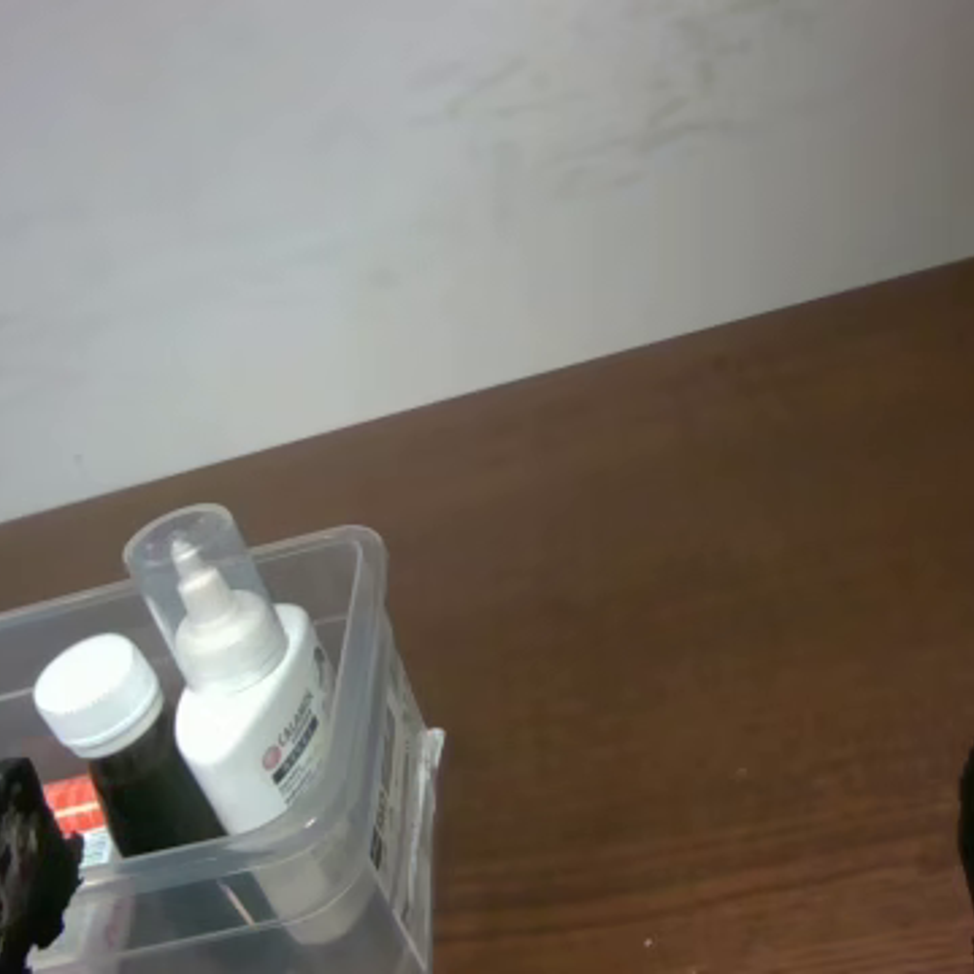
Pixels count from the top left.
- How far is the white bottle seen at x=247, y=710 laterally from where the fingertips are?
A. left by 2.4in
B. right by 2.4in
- A
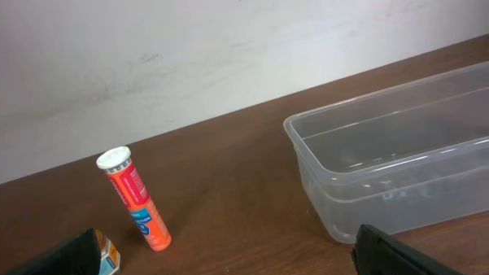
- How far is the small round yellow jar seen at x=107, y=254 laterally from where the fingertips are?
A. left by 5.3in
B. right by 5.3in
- A
